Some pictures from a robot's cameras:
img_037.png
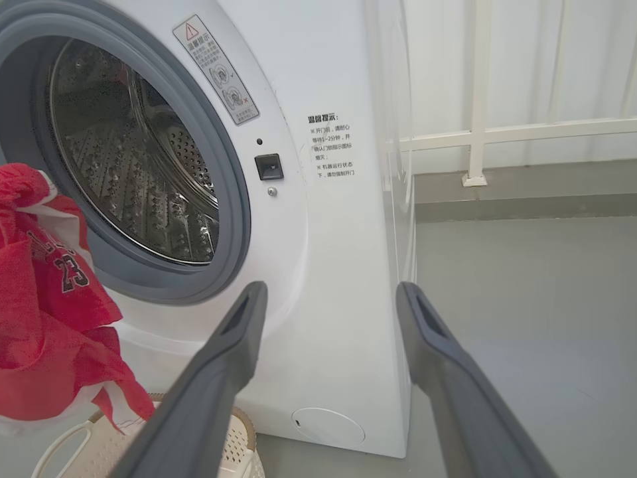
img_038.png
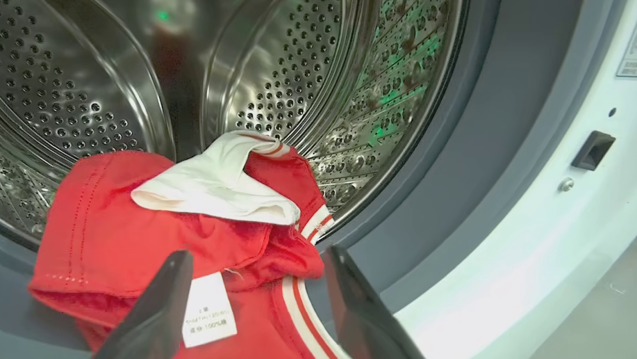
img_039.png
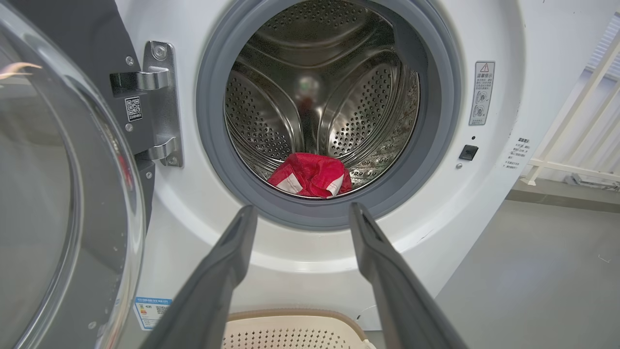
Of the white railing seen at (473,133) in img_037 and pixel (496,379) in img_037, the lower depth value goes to pixel (496,379) in img_037.
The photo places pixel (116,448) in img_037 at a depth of 49.1 cm.
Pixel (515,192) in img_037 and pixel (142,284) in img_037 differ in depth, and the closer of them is pixel (142,284) in img_037.
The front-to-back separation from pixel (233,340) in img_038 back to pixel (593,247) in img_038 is 8.0 cm.
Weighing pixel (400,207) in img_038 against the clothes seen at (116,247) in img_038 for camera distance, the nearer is the clothes seen at (116,247) in img_038.
